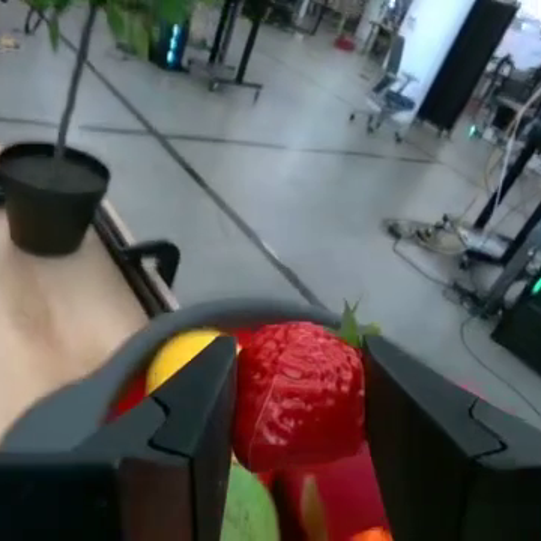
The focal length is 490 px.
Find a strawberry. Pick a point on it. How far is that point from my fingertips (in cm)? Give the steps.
Where the fingertips would meet: pixel (299, 356), depth ≈ 10.9 cm
Strawberry: pixel (299, 408), depth ≈ 9.2 cm
Ahead = object depth − fingertip depth = 9.2 − 10.9 = -1.7 cm
Right of the fingertips ≈ -0.1 cm
Down from the fingertips ≈ 0.7 cm
Straight-line distance = √(ahead² + right² + down²) = √((-1.7)² + (-0.1)² + 0.7²) = 1.8 cm
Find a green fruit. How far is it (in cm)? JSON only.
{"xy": [256, 502], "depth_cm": 14.4}
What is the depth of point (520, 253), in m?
2.62
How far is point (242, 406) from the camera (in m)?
0.09
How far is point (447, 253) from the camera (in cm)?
329.1
